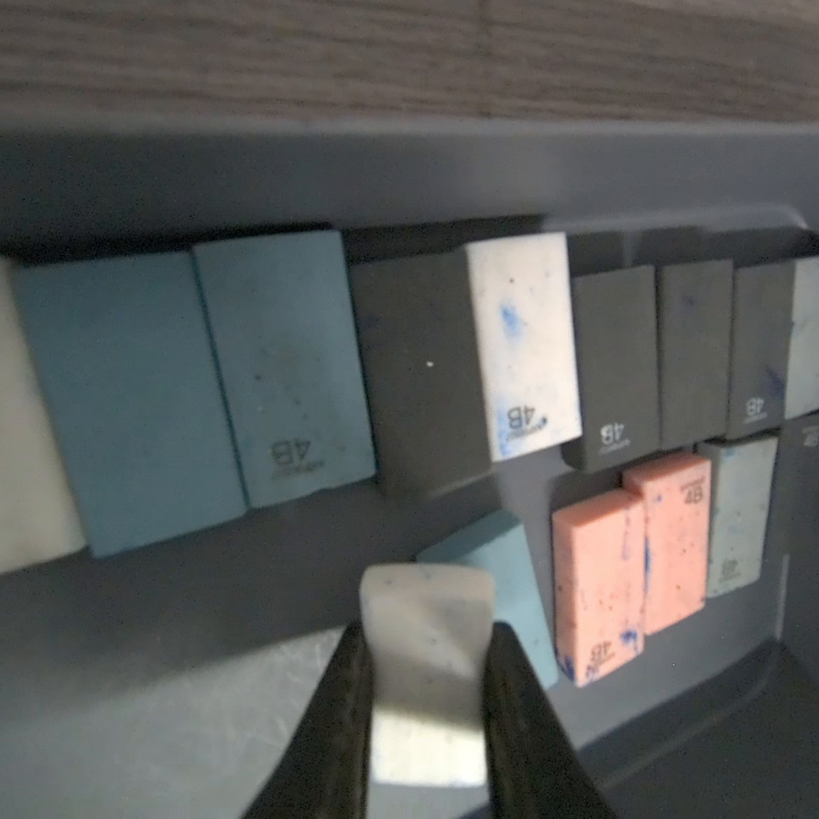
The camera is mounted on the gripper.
Suppose the white eraser at pixel column 428, row 604 leans over sideways onto the blue eraser at pixel column 274, row 282. Which side of the white eraser at pixel column 428, row 604 should be propped, left or right, camera's view? left
To help a person at the camera spot the blue eraser at pixel column 274, row 282, should I tell them it's right or left of the white eraser at pixel column 428, row 604? left
If the screen darkens row by row starting at the bottom, which of the white eraser at pixel column 428, row 604 or the blue eraser at pixel column 274, row 282 goes dark first? the white eraser
